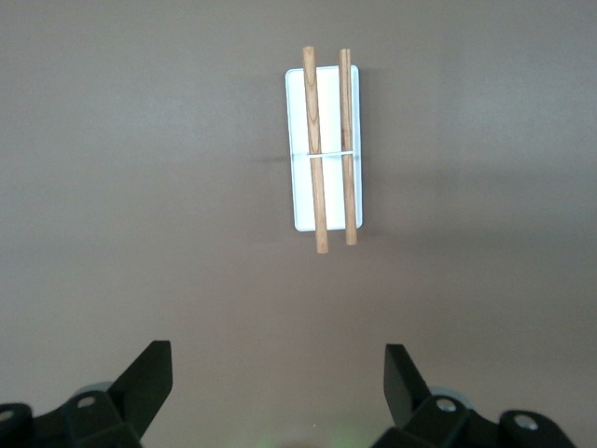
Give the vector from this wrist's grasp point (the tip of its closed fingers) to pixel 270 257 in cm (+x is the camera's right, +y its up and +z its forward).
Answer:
(-4.1, 1.5, 43.1)

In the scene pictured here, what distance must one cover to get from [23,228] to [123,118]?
25.8 cm

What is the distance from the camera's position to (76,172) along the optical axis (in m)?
0.57

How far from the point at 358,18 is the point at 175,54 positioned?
271 millimetres

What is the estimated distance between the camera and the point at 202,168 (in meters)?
0.57

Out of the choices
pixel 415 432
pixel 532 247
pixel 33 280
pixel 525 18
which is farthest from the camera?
pixel 33 280

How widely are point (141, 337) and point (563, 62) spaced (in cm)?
79.7

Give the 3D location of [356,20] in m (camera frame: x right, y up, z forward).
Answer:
(0.079, 0.296, 0.511)

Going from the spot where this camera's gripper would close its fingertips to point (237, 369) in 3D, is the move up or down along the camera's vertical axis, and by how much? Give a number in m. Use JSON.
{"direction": "down", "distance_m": 0.190}

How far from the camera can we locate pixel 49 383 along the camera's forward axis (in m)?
0.66

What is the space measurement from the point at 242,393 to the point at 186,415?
0.396 feet

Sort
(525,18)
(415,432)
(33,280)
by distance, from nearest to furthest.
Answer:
(415,432) → (525,18) → (33,280)

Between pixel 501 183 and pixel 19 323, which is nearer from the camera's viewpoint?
pixel 501 183

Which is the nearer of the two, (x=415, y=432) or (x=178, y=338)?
(x=415, y=432)

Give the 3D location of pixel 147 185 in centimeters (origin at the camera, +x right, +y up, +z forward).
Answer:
(-24.5, 6.8, 57.4)

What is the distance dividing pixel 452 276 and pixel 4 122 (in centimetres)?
75.3

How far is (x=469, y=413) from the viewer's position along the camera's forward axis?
10.2 cm

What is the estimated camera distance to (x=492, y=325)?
0.61m

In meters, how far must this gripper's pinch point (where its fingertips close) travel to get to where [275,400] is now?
0.55

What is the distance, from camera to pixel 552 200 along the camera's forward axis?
0.56 m

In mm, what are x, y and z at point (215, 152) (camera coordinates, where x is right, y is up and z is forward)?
(-134, 117, 560)

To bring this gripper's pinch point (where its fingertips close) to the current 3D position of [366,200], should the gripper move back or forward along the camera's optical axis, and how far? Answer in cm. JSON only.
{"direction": "forward", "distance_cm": 40.4}

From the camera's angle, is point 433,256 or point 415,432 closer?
point 415,432

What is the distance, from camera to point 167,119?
1.806 feet

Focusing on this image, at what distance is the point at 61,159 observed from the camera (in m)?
0.57

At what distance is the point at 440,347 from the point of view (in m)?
0.62

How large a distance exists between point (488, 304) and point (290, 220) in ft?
1.18
